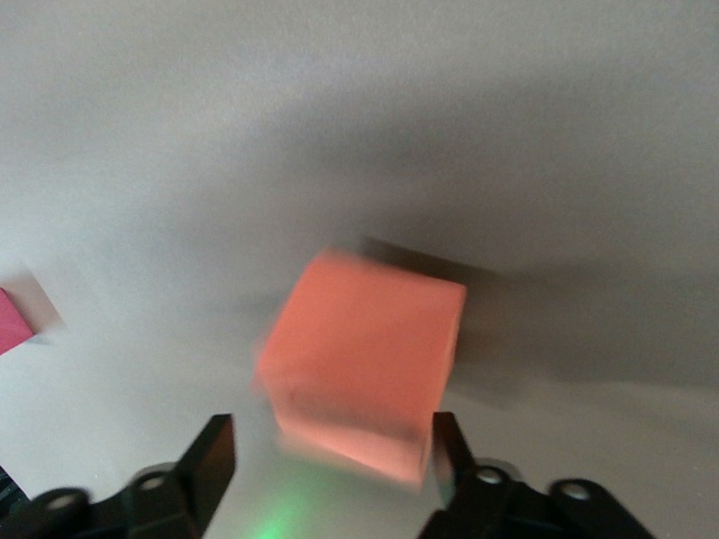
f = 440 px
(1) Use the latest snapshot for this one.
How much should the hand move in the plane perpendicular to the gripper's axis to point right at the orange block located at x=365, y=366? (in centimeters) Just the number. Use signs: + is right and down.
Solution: (1.2, -3.0)
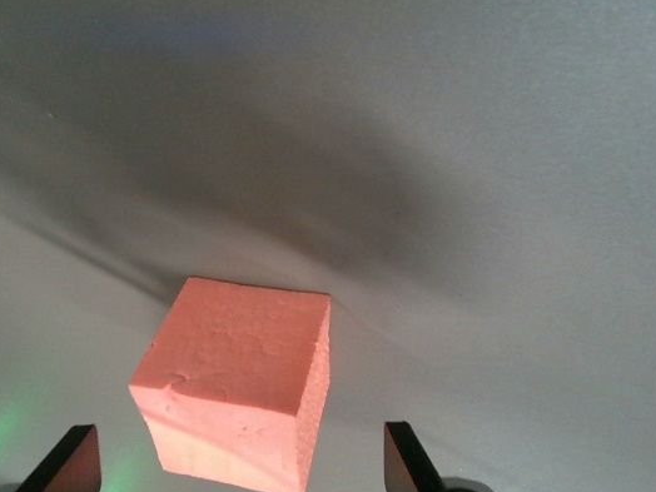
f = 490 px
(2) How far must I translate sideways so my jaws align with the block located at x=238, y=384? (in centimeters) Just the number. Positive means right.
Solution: -0.2
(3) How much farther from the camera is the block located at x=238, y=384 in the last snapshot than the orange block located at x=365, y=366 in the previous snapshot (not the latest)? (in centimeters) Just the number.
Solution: 2.7
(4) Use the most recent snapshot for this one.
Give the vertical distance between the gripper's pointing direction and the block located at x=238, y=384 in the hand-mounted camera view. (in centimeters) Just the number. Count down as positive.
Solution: -1.4
